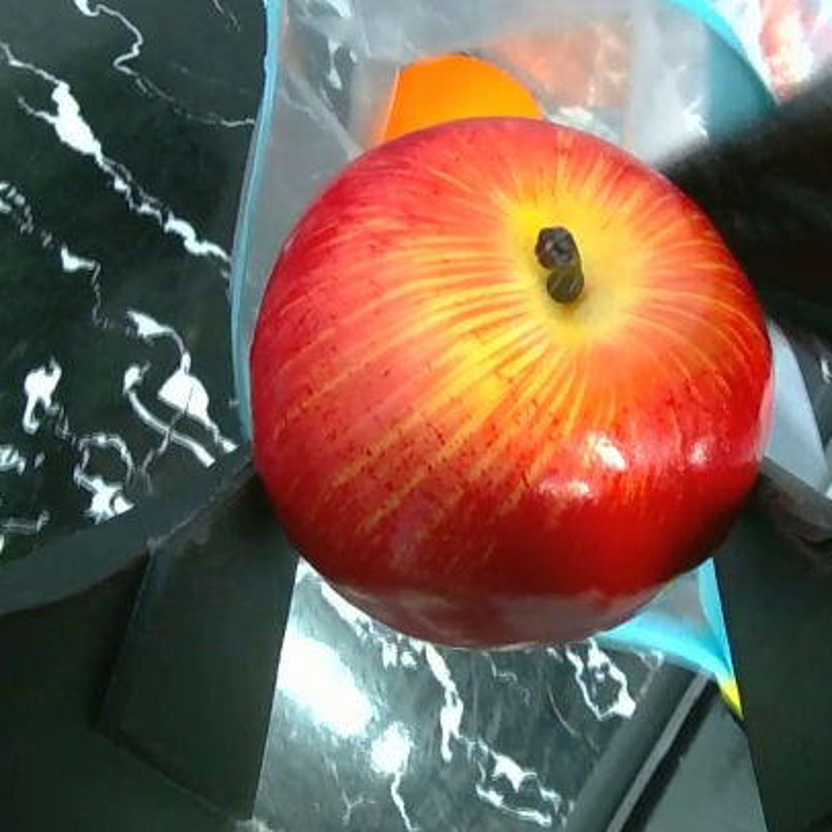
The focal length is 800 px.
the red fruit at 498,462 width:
73 mm
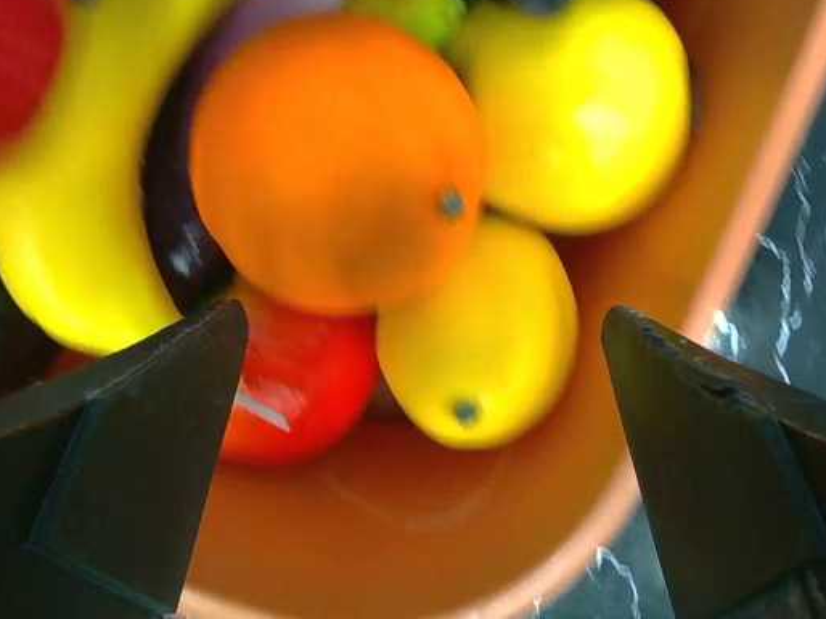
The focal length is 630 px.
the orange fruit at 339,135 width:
71 mm
